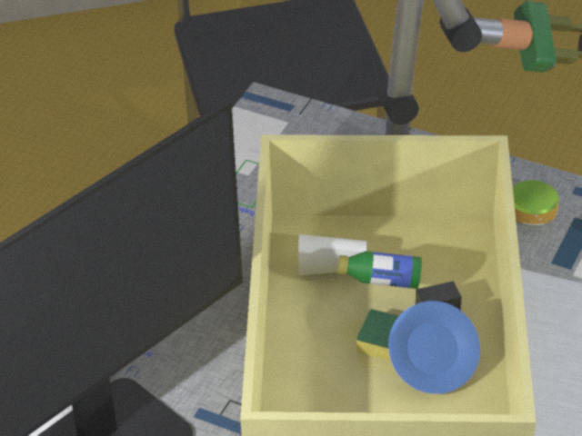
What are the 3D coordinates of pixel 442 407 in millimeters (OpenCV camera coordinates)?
(227, 285, 2417)

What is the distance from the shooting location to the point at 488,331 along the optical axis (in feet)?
8.293

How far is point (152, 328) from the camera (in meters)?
2.311

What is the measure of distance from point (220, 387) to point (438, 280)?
0.411 metres

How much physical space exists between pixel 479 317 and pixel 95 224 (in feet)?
2.386

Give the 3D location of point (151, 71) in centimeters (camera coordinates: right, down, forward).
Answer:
(-38.2, -40.2, 441.0)

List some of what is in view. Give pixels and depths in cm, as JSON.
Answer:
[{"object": "bottle", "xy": [382, 269], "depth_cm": 250.8}, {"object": "can", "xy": [535, 203], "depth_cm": 269.4}]

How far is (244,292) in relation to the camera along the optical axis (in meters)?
2.607

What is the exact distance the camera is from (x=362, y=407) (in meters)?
2.420

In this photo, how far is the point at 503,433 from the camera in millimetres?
2196

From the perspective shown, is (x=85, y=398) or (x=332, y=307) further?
(x=332, y=307)

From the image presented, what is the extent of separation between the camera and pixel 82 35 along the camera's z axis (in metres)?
4.536

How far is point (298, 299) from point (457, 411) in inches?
13.23

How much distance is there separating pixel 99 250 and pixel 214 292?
11.52 inches

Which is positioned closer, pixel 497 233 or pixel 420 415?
pixel 420 415

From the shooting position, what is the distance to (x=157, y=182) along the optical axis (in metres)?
2.154

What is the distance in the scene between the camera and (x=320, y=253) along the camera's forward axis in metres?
2.583

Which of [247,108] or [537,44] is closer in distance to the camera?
[537,44]
